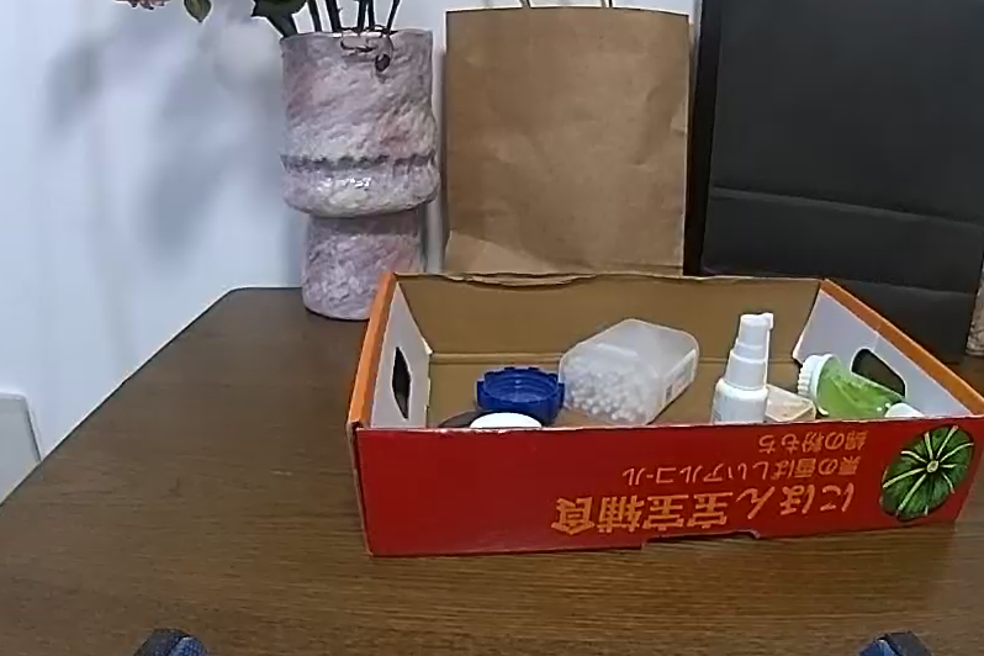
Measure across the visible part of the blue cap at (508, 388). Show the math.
True span: about 5.4 cm
Endpoints: (477, 382), (562, 400)
Apparent span = sqrt((562 - 477)^2 + (400 - 382)^2) = 87 px
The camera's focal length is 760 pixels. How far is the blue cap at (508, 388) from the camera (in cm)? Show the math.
Distance = focal length * true span / apparent span = 760 * 5.4 / 87 = 47.2 cm
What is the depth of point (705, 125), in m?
0.551
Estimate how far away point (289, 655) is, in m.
0.284
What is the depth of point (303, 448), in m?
0.429
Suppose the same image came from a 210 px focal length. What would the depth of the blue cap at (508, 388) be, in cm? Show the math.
Distance = focal length * true span / apparent span = 210 * 5.4 / 87 = 13.0 cm
